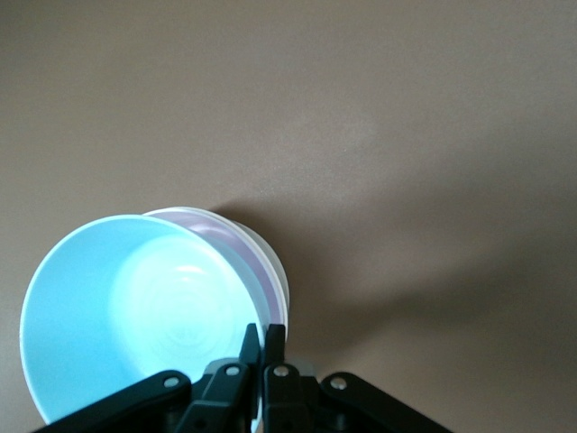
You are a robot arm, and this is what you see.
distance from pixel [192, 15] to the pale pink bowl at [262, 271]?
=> 7.1 inches
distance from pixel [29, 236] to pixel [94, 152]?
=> 3.7 inches
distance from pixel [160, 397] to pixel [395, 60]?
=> 7.9 inches
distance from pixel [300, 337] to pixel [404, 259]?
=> 3.3 inches
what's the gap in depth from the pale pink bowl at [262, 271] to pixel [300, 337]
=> 1.8 inches
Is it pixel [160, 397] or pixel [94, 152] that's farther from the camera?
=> pixel [94, 152]
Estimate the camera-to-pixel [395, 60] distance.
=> 7.9 inches
